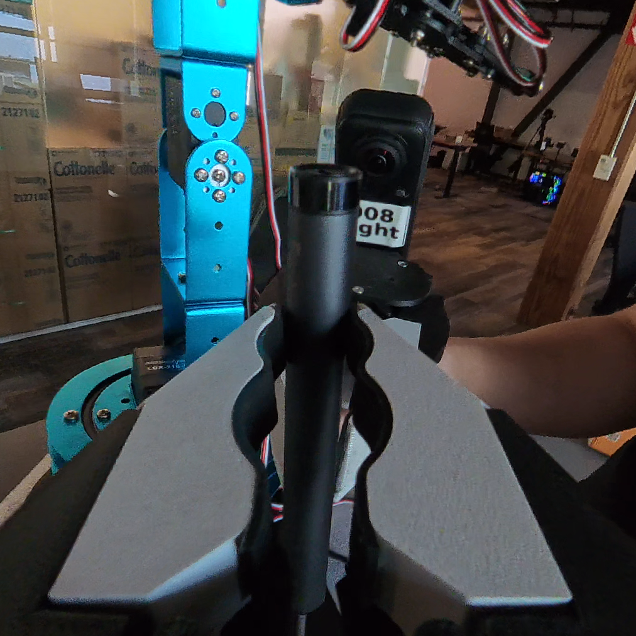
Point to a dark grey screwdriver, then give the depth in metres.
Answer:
(313, 406), 0.139 metres

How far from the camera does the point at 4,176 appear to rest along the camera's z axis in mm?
2157

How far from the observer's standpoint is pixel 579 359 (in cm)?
37.5

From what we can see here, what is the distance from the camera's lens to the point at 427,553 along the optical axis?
66 mm

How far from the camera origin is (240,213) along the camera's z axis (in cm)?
20.3

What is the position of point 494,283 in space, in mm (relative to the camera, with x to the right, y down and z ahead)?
(1453, -262, 4164)

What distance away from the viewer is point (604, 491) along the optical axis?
38.5 centimetres

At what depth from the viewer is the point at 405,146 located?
241 mm

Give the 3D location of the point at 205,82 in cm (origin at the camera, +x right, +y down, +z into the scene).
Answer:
(-3.9, -8.1, 18.5)

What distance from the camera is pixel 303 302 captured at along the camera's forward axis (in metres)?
0.13

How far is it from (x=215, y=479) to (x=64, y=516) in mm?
22

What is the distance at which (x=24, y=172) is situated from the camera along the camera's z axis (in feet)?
7.25
